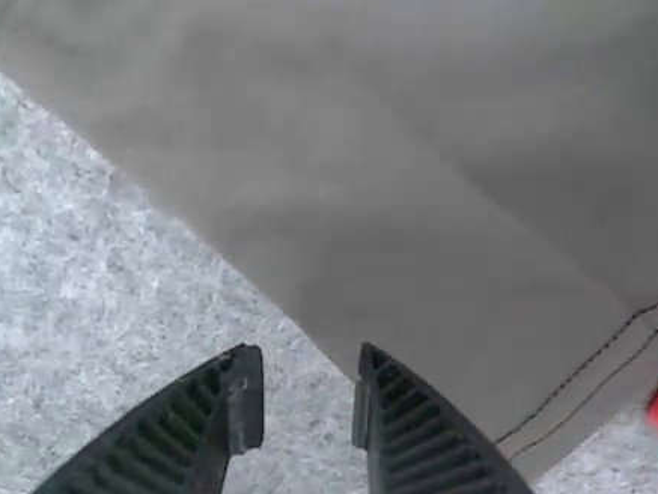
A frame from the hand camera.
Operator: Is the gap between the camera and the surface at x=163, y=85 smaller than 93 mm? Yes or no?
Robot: no
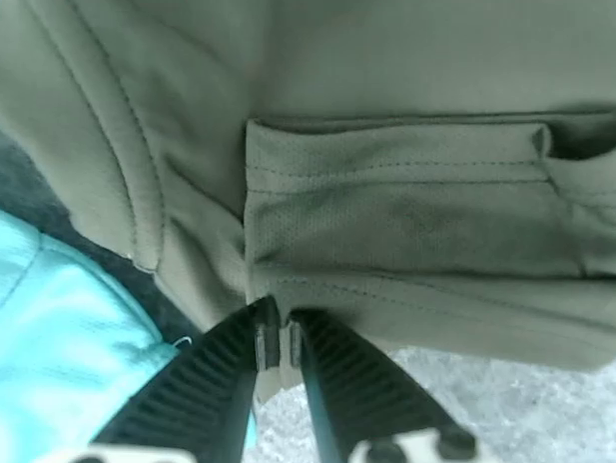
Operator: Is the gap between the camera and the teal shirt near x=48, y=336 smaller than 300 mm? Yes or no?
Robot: yes
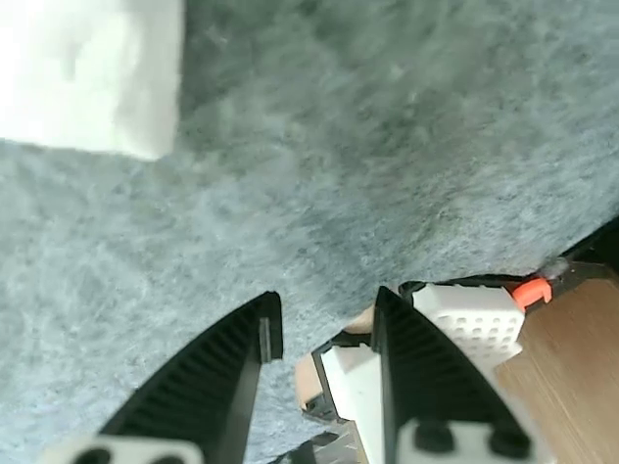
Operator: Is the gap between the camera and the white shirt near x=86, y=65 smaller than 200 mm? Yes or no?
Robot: yes
